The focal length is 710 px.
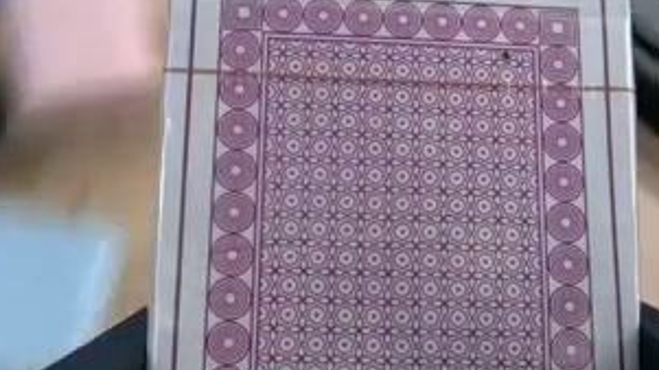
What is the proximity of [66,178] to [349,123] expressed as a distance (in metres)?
0.14

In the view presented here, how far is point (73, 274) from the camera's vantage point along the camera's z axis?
18.1 centimetres

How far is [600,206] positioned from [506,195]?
1.3cm

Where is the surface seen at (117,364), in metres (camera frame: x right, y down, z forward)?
(-0.024, 0.021, 0.080)

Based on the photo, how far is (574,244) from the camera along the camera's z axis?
9.6cm

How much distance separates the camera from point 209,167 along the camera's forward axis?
95 mm

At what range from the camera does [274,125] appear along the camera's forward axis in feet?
0.32

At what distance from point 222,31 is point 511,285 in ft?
0.17

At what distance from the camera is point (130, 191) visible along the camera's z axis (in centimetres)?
21.9

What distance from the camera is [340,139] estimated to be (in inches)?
3.84

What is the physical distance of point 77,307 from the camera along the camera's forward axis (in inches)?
7.04

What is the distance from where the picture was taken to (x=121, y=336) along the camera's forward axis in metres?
0.09

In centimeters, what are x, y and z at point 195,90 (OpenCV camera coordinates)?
(-1.8, -1.3, 9.7)

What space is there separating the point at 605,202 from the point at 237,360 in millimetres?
54

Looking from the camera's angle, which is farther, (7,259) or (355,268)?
(7,259)

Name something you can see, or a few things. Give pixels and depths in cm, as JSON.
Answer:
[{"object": "maroon-patterned card box", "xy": [401, 259], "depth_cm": 9.5}]

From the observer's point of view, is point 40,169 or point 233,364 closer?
point 233,364
